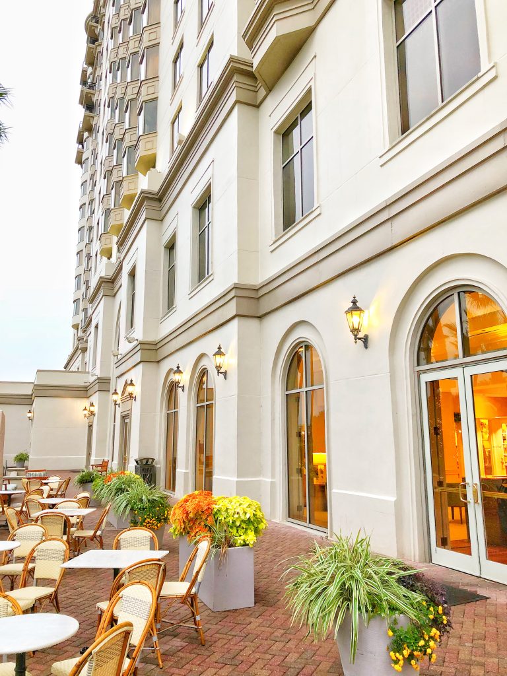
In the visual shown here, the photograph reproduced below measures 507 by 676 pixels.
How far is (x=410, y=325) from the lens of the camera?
7.71 metres

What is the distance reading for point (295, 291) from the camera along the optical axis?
10.9 m

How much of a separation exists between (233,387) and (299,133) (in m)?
5.97

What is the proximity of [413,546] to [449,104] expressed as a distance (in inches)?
237

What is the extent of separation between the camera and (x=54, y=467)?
33.2 meters

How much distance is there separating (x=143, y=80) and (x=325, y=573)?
23817mm

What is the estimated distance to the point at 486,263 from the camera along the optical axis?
652cm

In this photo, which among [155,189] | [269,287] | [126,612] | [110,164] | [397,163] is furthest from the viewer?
[110,164]

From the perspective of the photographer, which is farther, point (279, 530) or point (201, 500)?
point (279, 530)

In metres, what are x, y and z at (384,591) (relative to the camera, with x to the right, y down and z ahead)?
(0.92, 1.78, 3.70)

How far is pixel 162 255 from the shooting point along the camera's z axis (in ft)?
67.8

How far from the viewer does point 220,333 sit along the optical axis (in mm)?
13609

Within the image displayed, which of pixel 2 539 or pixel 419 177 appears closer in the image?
pixel 419 177

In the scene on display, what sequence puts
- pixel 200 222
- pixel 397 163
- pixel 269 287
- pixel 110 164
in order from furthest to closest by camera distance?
pixel 110 164, pixel 200 222, pixel 269 287, pixel 397 163

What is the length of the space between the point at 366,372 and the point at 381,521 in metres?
2.25

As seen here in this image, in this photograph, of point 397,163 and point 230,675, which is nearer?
point 230,675

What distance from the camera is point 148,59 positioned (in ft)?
76.6

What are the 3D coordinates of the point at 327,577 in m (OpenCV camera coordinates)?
(0.56, 1.81, 3.96)

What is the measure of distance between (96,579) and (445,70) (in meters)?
8.71

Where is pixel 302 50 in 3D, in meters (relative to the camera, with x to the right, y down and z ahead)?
(1.06, -6.18, 11.28)

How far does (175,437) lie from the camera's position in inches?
696

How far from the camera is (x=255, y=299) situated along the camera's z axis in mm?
12633

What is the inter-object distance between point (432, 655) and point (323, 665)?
1.19m
